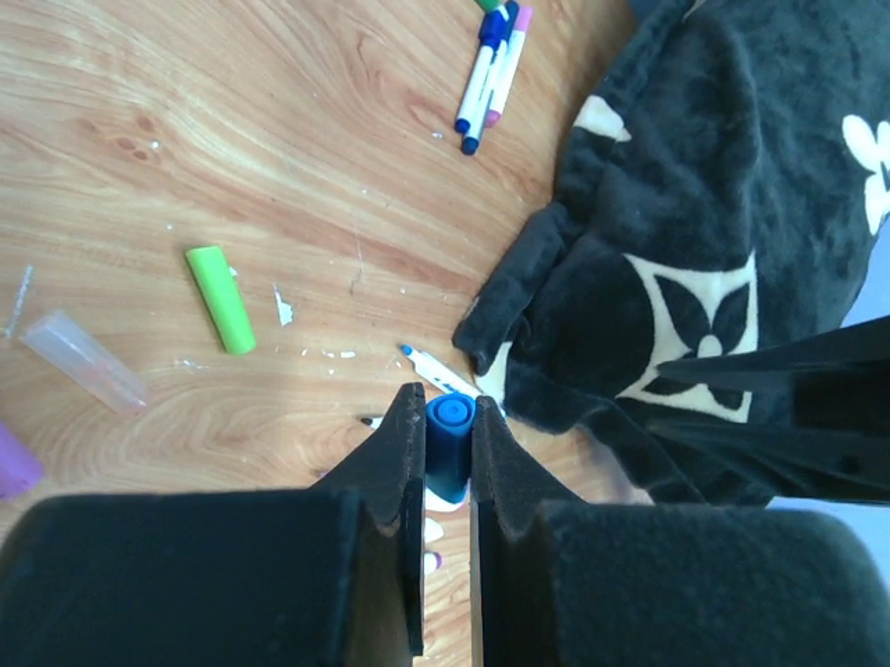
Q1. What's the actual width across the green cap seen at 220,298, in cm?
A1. I'd put it at 1.3 cm.

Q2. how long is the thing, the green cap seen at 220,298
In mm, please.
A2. 41 mm, roughly.

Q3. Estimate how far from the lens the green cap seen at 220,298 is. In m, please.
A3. Roughly 0.198 m.

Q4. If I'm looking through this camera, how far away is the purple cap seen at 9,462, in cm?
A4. Maybe 14.5 cm.

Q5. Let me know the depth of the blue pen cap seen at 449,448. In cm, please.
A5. It's 12.6 cm away.

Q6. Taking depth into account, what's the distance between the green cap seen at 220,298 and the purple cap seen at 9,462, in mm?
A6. ~80 mm

